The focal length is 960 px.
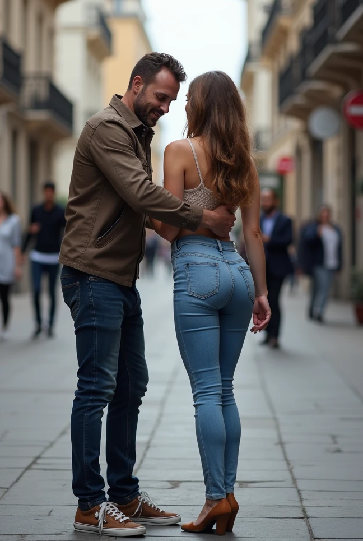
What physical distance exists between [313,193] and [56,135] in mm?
8785

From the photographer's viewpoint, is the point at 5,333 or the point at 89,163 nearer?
the point at 89,163

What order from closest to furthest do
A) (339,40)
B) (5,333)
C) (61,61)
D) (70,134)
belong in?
1. (5,333)
2. (339,40)
3. (70,134)
4. (61,61)

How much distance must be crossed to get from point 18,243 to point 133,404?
852 centimetres

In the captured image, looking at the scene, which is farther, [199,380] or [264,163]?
[264,163]

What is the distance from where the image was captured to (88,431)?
3.88 meters

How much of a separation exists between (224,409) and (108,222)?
0.92 metres

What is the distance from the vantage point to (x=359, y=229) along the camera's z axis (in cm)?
1908

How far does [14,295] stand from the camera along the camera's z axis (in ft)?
80.7

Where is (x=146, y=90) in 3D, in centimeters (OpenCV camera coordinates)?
(-14, -74, 393)

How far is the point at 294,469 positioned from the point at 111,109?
7.55ft

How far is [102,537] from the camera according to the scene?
12.8 ft

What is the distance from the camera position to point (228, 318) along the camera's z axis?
4.00m

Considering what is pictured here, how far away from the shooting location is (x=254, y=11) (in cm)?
5229

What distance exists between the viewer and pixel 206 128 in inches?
155

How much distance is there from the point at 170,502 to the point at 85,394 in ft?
2.97

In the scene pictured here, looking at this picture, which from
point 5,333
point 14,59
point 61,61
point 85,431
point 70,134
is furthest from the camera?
point 61,61

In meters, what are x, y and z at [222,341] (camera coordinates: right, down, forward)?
(0.17, 0.30, 4.02)

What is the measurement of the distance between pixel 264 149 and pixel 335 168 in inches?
833

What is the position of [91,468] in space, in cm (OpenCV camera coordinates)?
(-37, 80, 389)

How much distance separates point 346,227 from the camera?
21348 mm

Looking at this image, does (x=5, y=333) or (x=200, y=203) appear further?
(x=5, y=333)

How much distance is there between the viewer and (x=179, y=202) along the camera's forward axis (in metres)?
3.79
